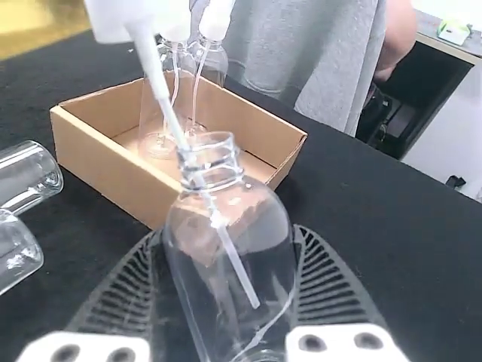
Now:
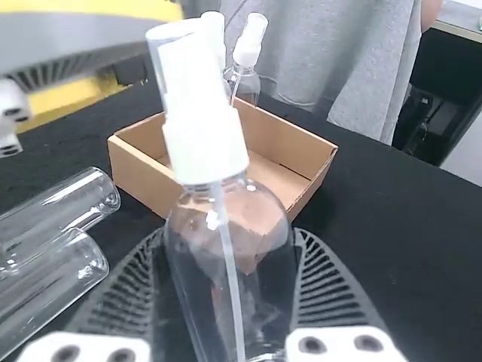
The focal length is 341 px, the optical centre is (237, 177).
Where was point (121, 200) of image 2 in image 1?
[64, 181]
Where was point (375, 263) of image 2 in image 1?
[340, 255]
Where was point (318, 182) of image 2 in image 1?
[286, 169]
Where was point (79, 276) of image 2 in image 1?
[9, 266]
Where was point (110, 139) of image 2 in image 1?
[53, 110]
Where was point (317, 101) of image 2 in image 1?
[284, 89]
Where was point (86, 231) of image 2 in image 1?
[19, 214]
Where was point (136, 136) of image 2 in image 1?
[86, 110]
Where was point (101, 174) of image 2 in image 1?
[40, 150]
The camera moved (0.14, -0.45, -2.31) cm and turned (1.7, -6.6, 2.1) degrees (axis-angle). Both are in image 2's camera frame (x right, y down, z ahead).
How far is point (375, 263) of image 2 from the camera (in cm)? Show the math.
Same point in image 1: (340, 255)
Lens distortion: small
With the camera's turn undone = (340, 255) rotated by (-1.7, 6.6, -2.1) degrees = (389, 265)
Parallax in x = 389 - 375 = 14 px
Pixels from centre = 389 - 237 = 152 px
Depth = (focal length × move right - pixels from centre × move ahead) / parallax = (341 × 0.14 - 152 × (-2.31)) / 14 = (47.74 - (-351.12)) / 14 = 398.86 / 14 = 28.5 cm
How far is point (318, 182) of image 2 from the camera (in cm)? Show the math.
Same point in image 1: (286, 169)
Lens distortion: small
With the camera's turn undone = (286, 169) rotated by (-1.7, 6.6, -2.1) degrees = (327, 176)
Parallax in x = 327 - 318 = 9 px, too small to triangulate
Depth by eye ≈ 32.3 cm
